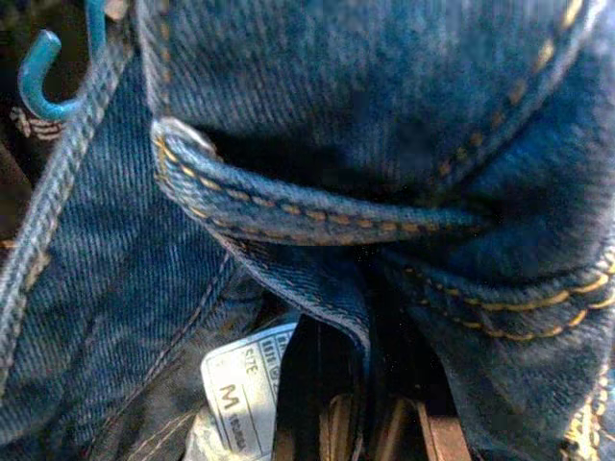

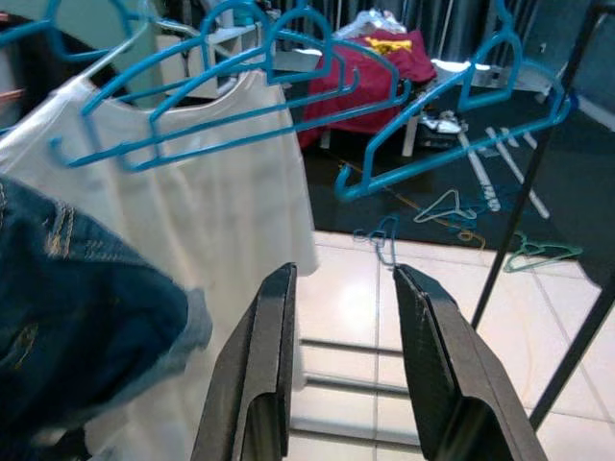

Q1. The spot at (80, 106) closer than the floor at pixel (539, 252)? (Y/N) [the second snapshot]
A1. Y

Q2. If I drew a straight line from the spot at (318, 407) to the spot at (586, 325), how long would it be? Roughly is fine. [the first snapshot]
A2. 44 mm

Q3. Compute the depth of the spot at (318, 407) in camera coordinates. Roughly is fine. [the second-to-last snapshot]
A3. 62 mm

